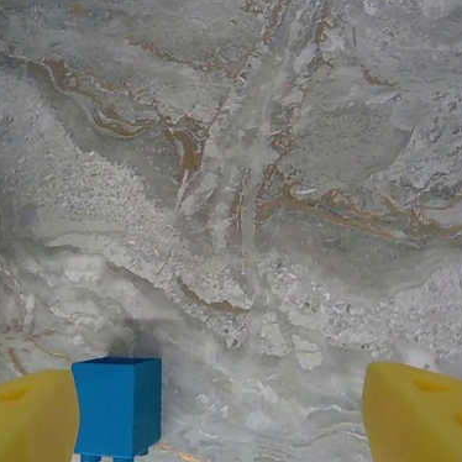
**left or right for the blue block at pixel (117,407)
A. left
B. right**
A.

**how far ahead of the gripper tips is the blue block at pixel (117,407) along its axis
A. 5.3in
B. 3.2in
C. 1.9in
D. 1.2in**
B.

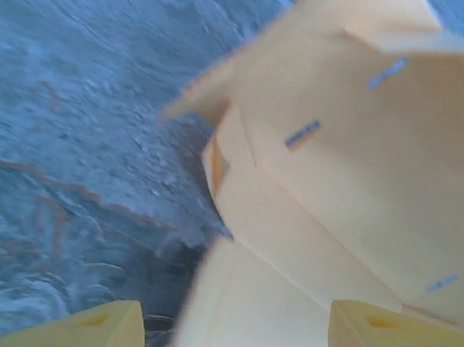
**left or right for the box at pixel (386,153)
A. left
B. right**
B.

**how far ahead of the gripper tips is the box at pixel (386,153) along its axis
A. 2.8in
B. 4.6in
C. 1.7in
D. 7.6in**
B.

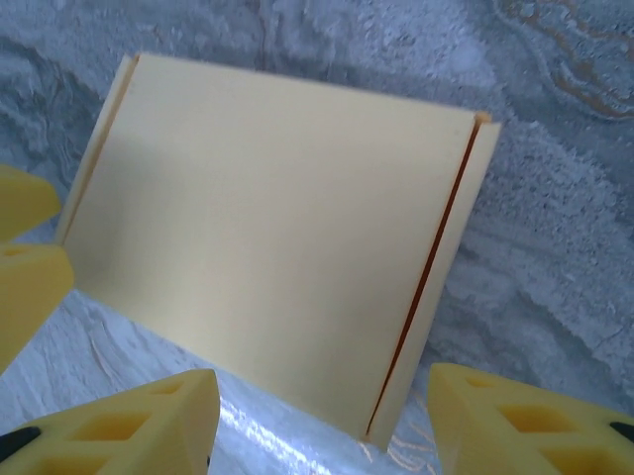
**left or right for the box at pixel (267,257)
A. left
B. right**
A.

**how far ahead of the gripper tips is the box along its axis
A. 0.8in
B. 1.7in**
B.

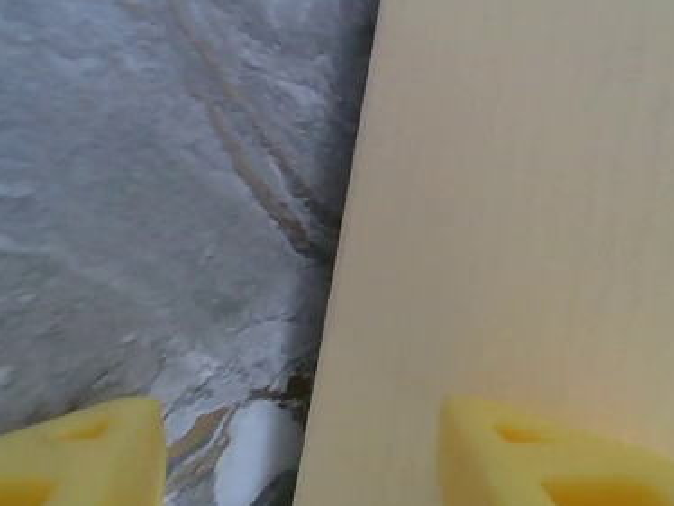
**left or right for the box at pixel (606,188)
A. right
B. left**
A.

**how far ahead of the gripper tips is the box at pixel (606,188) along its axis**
0.6in.

